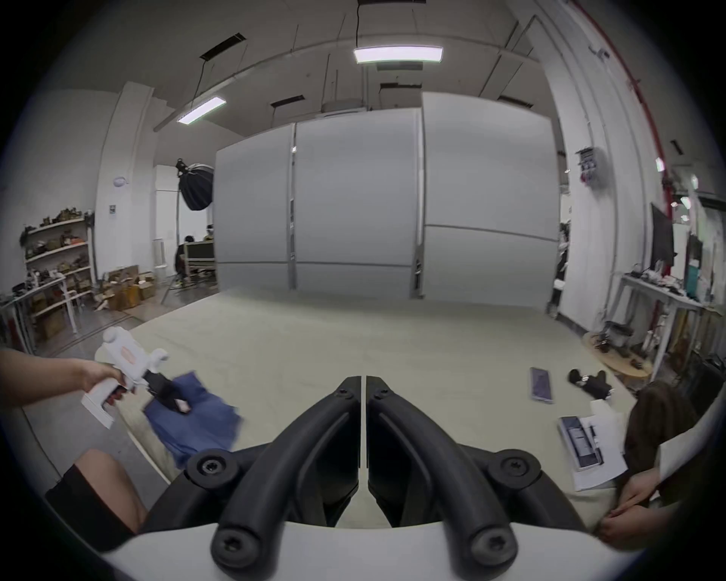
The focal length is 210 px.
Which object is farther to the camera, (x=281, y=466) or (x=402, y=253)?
(x=402, y=253)

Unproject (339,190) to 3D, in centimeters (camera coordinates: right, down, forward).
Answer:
(-17.5, -76.8, 151.7)

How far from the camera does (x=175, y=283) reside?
129.11 inches

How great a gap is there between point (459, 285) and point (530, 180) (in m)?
1.04

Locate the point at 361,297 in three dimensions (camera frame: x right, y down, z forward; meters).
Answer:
(-0.008, 0.034, 1.212)

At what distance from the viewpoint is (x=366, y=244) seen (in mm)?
1586

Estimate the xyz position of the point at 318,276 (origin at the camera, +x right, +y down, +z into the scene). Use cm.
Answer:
(-36.3, -12.1, 172.9)

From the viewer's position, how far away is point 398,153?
1.36 meters

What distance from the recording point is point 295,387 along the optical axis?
493 mm

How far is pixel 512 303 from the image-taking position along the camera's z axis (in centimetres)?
145.9

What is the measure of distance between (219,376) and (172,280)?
454.2 cm

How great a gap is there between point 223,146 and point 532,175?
9276 mm

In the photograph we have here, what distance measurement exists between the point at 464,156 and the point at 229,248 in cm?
220.5

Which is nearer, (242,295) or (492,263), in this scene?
(242,295)

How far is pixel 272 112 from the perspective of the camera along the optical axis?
545.9 centimetres

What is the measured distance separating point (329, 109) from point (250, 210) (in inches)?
136.55

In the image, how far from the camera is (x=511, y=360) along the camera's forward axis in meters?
0.57

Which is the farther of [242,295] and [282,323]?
[242,295]

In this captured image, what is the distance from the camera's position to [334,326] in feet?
2.76

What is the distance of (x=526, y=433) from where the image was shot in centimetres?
30.8

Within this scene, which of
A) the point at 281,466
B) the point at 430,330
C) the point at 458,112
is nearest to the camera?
the point at 281,466

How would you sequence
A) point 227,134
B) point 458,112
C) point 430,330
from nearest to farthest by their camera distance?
point 430,330, point 458,112, point 227,134

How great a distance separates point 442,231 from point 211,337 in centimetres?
150.2
